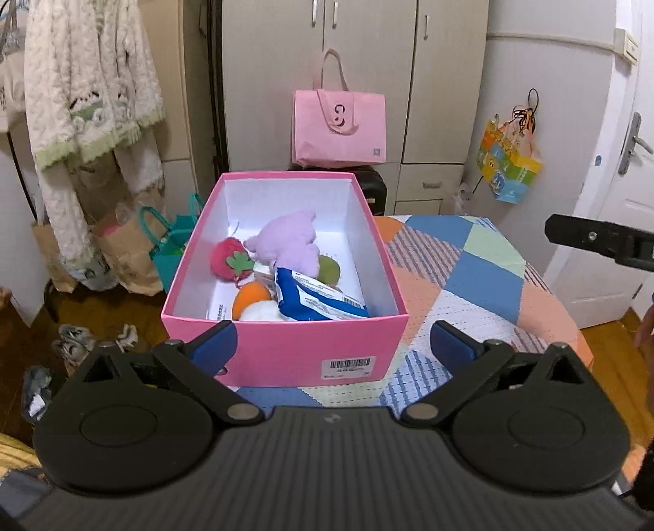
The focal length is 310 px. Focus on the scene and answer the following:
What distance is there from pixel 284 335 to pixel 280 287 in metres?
0.056

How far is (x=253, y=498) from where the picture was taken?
0.114ft

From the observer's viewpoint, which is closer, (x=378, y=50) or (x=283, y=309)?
(x=283, y=309)

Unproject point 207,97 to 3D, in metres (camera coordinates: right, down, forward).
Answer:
(-0.538, -0.674, 1.137)

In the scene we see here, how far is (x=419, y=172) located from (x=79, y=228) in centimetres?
133.3

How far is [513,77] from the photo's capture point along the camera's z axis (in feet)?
2.922

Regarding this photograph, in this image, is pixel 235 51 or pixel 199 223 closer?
pixel 199 223

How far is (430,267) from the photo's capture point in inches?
18.26

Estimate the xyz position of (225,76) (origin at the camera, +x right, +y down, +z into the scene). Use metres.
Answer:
(-0.360, -0.606, 0.883)

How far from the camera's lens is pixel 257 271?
14.60 inches

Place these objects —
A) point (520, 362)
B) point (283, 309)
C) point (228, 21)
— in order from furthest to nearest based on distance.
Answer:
point (228, 21) → point (283, 309) → point (520, 362)

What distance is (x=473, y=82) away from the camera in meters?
1.064

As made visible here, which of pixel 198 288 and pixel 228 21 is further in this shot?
pixel 228 21

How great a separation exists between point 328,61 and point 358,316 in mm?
953

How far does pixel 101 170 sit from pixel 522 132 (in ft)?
5.432

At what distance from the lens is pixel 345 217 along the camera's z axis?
0.502m

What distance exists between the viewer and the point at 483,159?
40.90 inches

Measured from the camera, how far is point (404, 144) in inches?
46.95

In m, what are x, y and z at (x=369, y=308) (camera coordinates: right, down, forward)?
(0.048, 0.069, 0.363)

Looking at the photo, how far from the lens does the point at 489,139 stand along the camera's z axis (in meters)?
0.984

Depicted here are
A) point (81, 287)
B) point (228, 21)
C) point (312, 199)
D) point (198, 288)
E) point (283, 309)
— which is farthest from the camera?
point (81, 287)

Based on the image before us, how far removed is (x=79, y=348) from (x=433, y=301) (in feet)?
4.248

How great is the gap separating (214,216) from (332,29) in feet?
2.863
